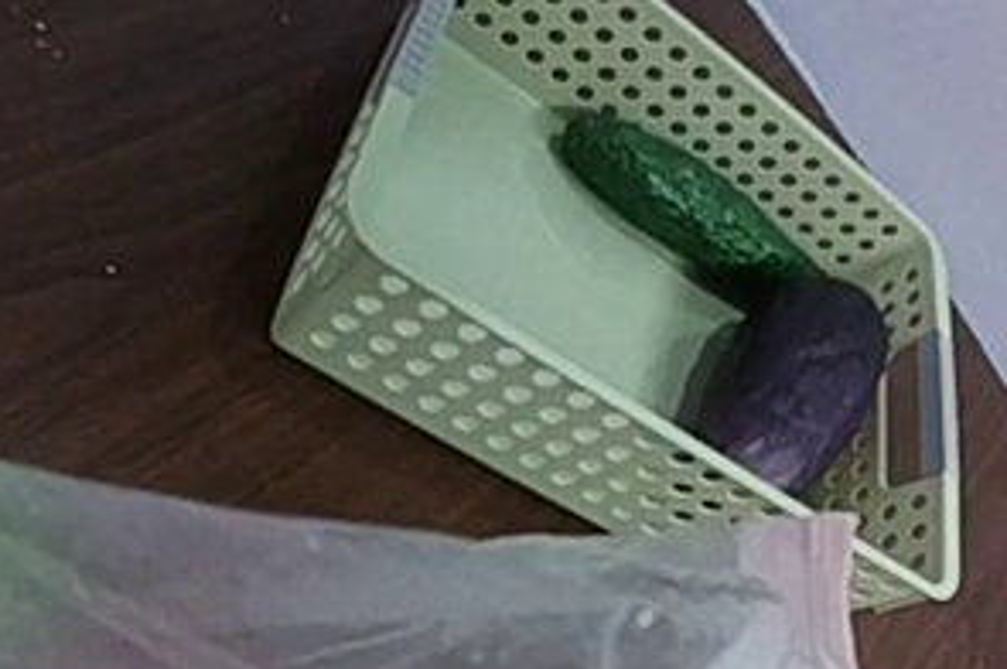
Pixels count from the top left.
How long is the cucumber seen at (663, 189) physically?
12.2 centimetres
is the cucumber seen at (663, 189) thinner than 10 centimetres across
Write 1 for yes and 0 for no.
1
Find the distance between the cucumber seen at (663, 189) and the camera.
51.6 centimetres
